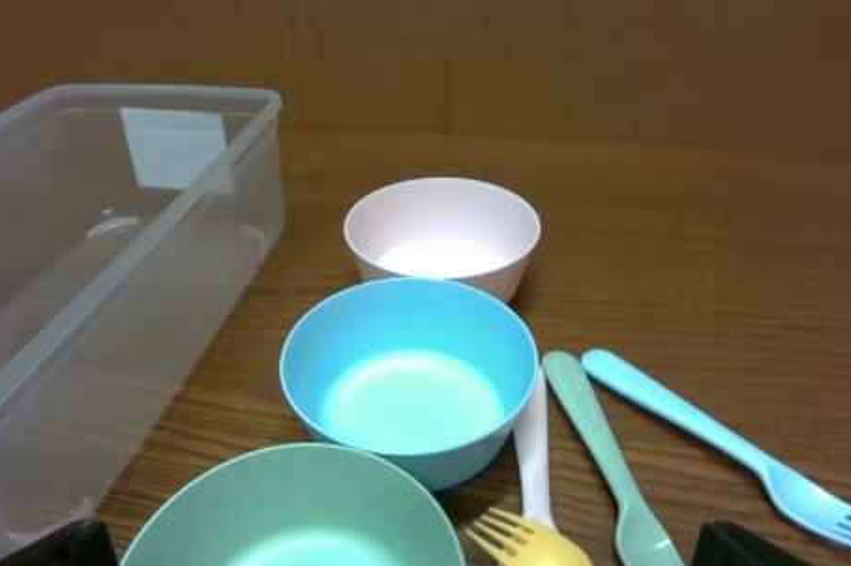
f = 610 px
**Question:** Which direction, left or right from the camera's perspective, does the teal fork @ (647, 551) travel if someone pushes it directly toward the blue fork @ (821, 514)? Format: JSON
**Answer:** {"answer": "right"}

**Question:** Could the gripper sweep through the whole right half of the photo and hit the part of the container @ (34, 394)? Format: JSON
**Answer:** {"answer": "no"}

**Question:** Quick one: tapping the teal fork @ (647, 551) to move it nearer the blue fork @ (821, 514). right or left side, as seen in the image? Format: JSON
**Answer:** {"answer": "left"}

